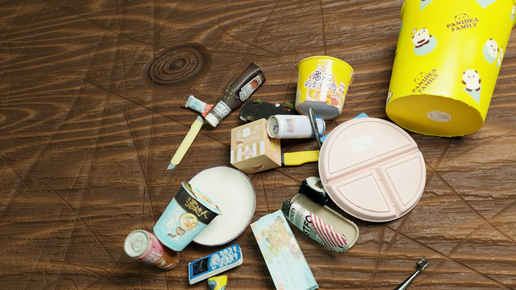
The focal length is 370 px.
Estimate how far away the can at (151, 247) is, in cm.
78.9
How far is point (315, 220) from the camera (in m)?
0.735
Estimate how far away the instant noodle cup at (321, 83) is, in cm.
88.0
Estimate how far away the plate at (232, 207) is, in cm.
85.9
